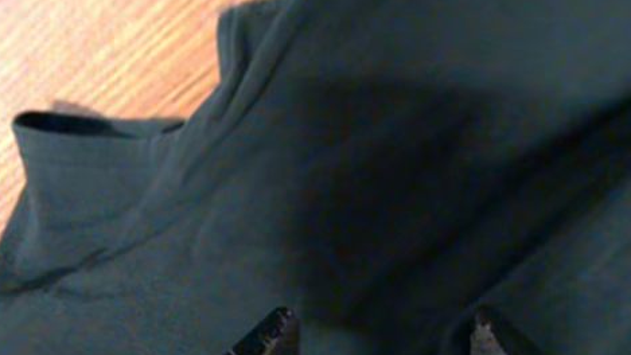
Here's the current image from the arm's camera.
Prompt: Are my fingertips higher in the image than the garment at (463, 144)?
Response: No.

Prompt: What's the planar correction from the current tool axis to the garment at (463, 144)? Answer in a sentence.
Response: To center the garment at (463, 144) on the tool axis, the gripper moves 3 centimetres right and 2 centimetres up.

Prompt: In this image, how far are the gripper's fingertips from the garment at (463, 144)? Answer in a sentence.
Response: The garment at (463, 144) is located 6 centimetres from the end effector's fingertips.

